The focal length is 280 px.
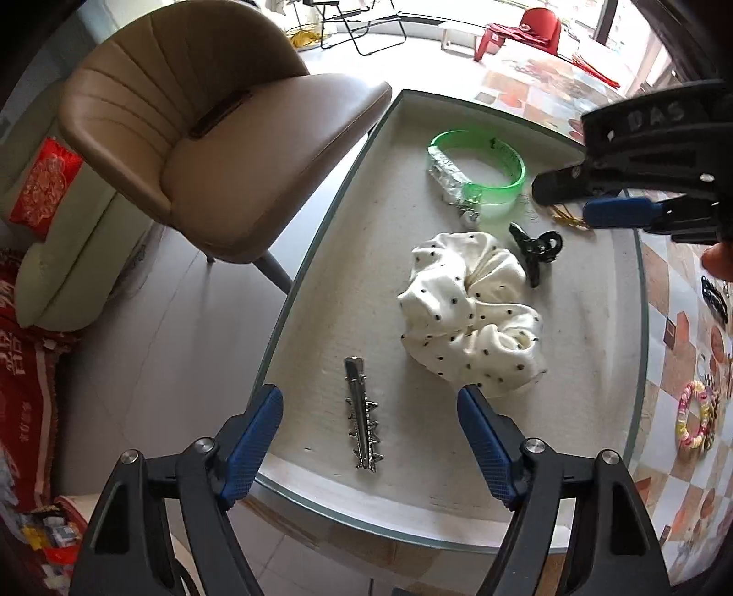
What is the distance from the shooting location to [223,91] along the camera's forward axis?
18.51 inches

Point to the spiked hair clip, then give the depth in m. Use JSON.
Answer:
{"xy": [362, 422], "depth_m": 0.141}

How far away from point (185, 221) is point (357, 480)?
45.3 centimetres

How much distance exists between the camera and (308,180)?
386 millimetres

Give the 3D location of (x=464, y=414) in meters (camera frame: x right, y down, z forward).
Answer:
(0.037, 0.039, 0.101)

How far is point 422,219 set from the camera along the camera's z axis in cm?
17.8

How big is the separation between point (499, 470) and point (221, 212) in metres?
0.437

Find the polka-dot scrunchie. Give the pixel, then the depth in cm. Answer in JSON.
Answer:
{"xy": [472, 321], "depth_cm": 12.6}

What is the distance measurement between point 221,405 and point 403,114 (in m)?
0.842

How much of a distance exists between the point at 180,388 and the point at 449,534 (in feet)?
3.057

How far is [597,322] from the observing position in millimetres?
149

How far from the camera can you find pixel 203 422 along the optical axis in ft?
2.371

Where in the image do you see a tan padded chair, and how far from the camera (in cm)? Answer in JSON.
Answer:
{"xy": [220, 151], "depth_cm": 40.6}

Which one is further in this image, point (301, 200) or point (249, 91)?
point (249, 91)

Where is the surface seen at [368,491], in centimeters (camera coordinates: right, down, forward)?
(-0.1, 9.8, 13.4)

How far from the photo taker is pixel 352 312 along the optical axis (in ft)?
0.538

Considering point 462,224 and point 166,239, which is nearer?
point 462,224

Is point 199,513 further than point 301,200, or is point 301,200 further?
point 301,200

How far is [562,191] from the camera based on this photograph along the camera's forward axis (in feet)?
0.351

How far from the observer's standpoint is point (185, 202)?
1.262 ft
